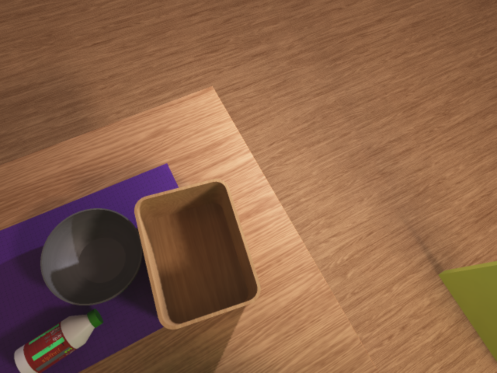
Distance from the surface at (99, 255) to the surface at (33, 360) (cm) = 19.4
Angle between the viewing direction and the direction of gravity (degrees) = 21
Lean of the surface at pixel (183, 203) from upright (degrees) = 0
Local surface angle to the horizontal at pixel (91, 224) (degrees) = 52
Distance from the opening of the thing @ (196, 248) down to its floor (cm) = 12.8
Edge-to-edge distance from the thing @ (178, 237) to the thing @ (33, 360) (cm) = 10.6
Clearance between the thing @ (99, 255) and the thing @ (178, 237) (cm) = 0.7
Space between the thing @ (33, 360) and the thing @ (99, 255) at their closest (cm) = 1.5
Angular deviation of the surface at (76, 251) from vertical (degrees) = 52
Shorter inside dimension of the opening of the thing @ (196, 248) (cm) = 15.6
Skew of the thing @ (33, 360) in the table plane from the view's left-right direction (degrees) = 35
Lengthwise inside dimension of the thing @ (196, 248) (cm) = 21.1
